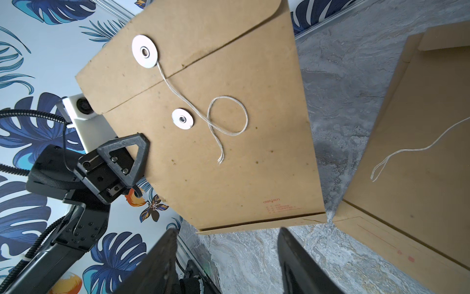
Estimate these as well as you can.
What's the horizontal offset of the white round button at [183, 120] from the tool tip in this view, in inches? That's 2.1 in left.
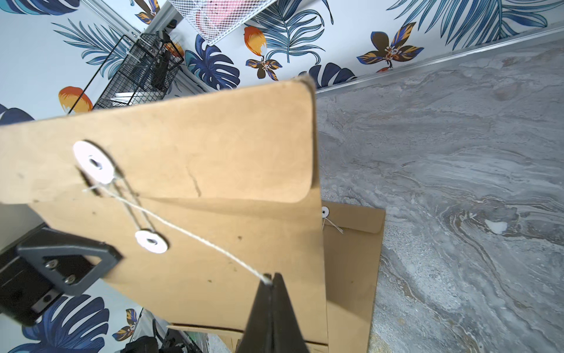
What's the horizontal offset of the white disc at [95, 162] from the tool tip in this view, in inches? That's 3.9 in left.
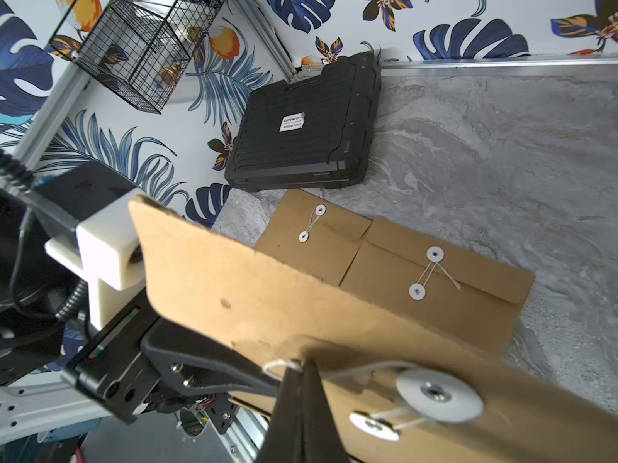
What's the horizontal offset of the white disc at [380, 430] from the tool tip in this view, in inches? That's 1.5 in right.
